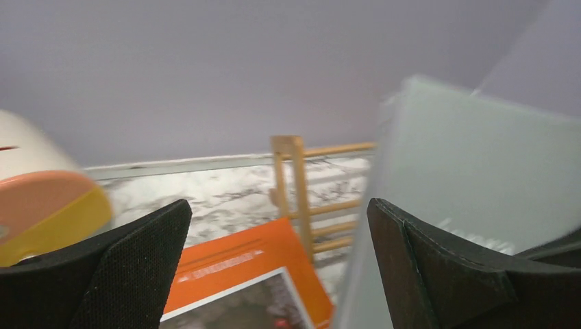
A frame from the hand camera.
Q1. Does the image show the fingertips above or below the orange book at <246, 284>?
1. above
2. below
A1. 1

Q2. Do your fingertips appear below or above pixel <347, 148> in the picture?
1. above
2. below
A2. 2

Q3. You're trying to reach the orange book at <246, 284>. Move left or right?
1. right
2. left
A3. 2

